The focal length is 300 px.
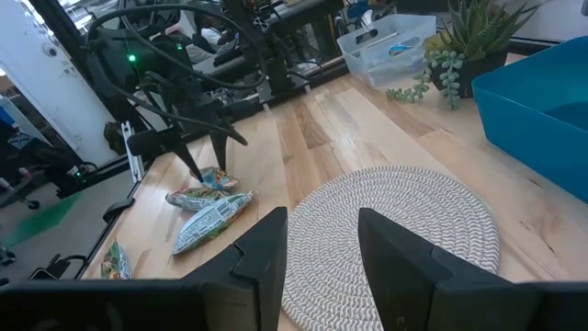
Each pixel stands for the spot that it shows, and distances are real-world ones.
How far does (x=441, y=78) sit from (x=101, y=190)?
780 millimetres

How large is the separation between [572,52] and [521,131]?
14.0 cm

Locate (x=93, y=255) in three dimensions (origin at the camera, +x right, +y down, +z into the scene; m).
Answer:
(-0.312, 0.136, 0.459)

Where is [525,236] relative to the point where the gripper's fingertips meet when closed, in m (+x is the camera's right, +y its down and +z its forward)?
(0.163, 0.034, 0.114)

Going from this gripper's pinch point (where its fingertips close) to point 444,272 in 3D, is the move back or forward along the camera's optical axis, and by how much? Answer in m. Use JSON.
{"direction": "back", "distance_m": 0.048}

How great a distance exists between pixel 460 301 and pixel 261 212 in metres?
0.337

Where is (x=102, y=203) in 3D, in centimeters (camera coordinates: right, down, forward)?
(-42.9, 8.0, 66.2)

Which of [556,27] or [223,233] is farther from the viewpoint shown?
[556,27]

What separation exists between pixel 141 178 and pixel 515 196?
653 millimetres

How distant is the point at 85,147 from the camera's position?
10.601 ft

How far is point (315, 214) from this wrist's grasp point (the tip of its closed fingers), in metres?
0.217

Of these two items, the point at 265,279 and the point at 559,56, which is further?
the point at 559,56

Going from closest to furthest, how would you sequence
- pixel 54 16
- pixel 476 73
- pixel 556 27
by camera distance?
pixel 476 73 < pixel 556 27 < pixel 54 16

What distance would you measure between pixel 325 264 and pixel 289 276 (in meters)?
0.034

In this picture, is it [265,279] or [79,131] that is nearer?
[265,279]

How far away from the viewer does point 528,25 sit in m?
0.470

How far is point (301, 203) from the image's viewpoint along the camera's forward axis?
350 millimetres

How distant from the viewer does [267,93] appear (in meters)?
0.739

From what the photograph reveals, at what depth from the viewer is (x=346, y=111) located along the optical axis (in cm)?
53.8

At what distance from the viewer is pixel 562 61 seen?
0.316 meters

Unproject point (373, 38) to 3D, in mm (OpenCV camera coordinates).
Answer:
(180, -296, 682)

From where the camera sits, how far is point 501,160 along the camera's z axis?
296 millimetres

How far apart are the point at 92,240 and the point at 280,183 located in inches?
14.10

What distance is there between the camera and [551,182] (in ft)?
0.829

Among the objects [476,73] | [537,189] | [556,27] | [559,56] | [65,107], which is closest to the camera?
[537,189]

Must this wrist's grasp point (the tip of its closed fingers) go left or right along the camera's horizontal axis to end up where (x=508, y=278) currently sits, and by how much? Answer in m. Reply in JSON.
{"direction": "right", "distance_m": 0.136}

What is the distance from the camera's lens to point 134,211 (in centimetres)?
53.0
